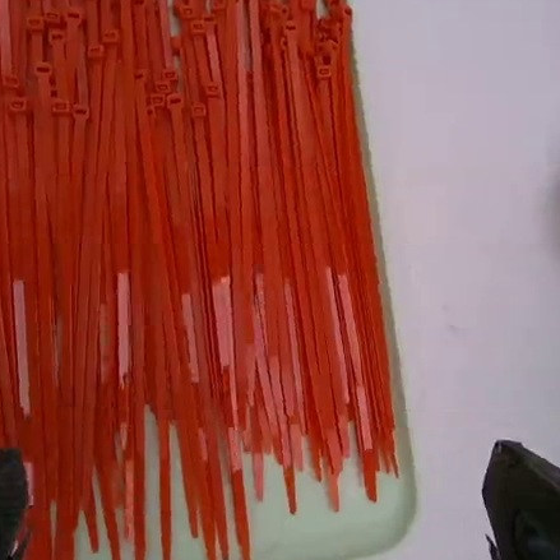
Camera frame question: should the TCP go up or down to point at the tray at (346, 541)?
down
The tray at (346, 541) sits on which side of the fingers, left or right?
right
how much further does the gripper need to advance to be level with the tray at (346, 541)
Report lengths in centimetres.
approx. 12.6 centimeters
